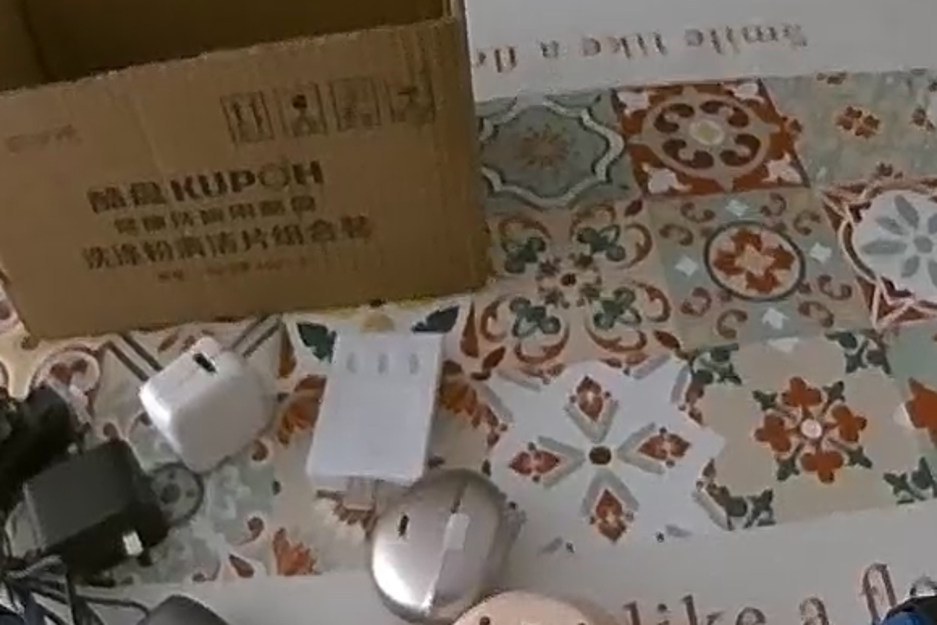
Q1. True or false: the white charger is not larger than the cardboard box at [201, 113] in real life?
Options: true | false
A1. true

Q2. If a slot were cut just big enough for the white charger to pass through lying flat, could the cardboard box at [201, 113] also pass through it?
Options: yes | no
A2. no

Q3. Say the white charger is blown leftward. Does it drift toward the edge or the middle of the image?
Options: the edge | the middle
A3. the edge

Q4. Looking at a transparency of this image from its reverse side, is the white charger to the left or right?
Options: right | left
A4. right

